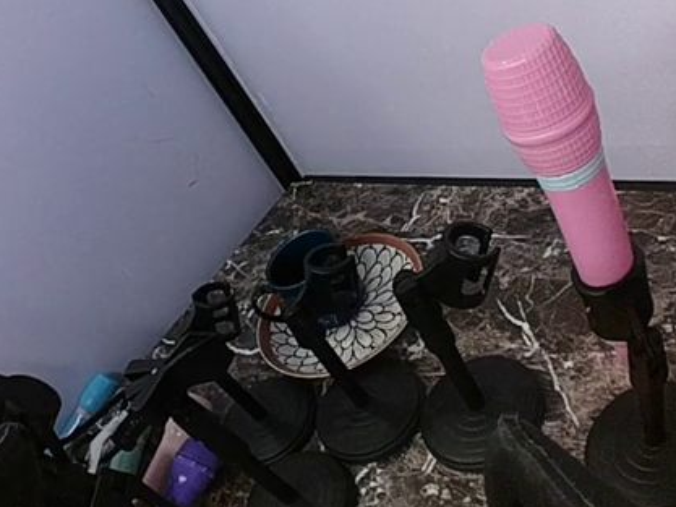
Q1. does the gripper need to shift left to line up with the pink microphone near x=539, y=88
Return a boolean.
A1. False

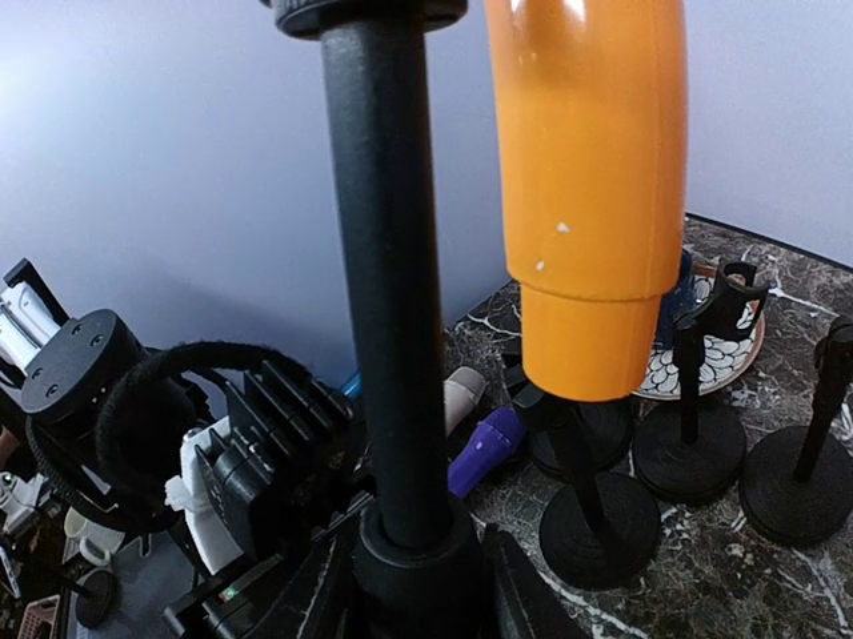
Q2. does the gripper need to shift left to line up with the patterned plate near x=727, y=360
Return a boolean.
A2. False

